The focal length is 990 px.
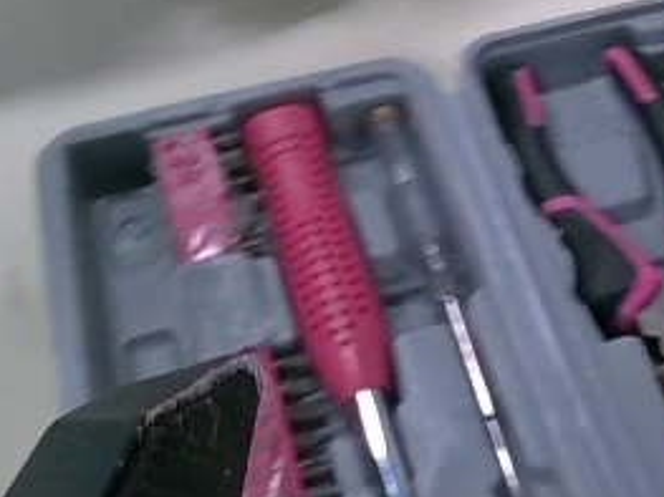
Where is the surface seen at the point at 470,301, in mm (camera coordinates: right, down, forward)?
(38, 15, 270)

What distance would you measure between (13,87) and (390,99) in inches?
5.19

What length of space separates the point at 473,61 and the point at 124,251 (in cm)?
12.1

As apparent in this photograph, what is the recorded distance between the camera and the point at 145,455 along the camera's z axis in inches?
2.98

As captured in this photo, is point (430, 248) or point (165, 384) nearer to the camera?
point (165, 384)

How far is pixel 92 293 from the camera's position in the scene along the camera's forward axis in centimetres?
29.2

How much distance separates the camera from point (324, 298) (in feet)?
0.89

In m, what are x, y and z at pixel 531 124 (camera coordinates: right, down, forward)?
(0.061, -0.037, 0.304)

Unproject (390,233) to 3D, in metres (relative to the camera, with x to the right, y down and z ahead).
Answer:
(0.017, -0.003, 0.292)

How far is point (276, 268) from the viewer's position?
0.29m

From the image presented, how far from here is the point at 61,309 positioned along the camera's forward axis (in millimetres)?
285

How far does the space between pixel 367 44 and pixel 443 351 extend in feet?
0.44

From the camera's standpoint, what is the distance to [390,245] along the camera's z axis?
0.950ft

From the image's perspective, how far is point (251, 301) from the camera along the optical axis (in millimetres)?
278

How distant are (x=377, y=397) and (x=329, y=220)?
58 mm

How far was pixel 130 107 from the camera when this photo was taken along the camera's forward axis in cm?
34.8

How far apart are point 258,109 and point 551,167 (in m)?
0.09

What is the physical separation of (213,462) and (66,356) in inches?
7.61

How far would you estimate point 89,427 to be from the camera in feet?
0.26

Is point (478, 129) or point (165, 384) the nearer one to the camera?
point (165, 384)
